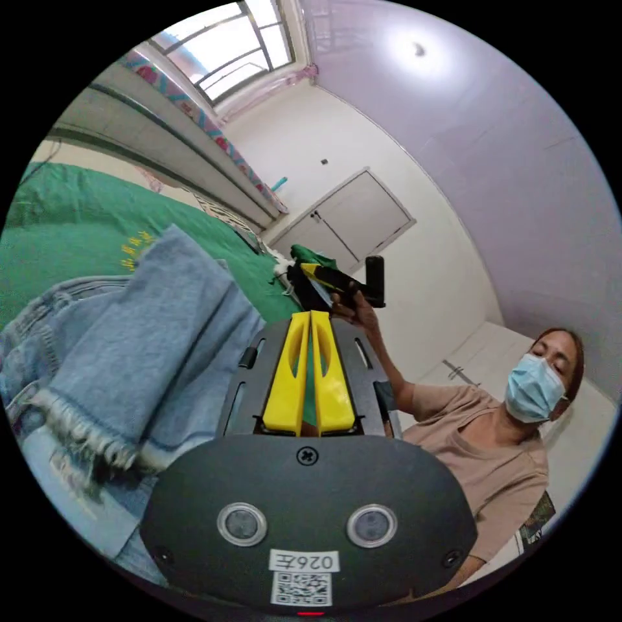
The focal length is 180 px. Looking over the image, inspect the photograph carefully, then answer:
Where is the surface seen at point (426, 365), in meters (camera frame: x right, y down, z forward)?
(2.302, 0.971, 3.245)

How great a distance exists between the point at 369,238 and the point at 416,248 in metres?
0.83

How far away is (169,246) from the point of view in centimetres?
22.9

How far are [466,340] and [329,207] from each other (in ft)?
12.28

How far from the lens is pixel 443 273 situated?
2.72 metres

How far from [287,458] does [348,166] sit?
3.60 metres

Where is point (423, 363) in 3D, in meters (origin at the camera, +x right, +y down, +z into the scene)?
(2.225, 0.922, 3.237)

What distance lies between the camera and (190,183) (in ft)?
3.48

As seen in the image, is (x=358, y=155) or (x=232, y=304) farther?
(x=358, y=155)

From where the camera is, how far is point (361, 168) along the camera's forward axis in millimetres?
2435

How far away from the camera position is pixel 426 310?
2.96 m

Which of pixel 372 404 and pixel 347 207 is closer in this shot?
pixel 372 404

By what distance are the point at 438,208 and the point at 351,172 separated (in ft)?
5.42

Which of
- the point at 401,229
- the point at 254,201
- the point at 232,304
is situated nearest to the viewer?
the point at 232,304

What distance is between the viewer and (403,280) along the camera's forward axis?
9.441 ft

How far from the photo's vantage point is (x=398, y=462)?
0.04 metres

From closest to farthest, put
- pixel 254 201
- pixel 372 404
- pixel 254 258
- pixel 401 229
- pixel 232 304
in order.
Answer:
pixel 372 404 < pixel 232 304 < pixel 254 258 < pixel 254 201 < pixel 401 229

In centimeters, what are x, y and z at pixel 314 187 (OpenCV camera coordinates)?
(1.7, -218.7, 262.6)

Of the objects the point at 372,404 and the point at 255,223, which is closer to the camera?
the point at 372,404

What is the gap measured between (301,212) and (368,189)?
1.21 m

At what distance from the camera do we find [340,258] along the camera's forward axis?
9.520 feet

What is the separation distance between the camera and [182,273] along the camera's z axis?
9.40 inches

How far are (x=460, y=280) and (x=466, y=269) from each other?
0.26m
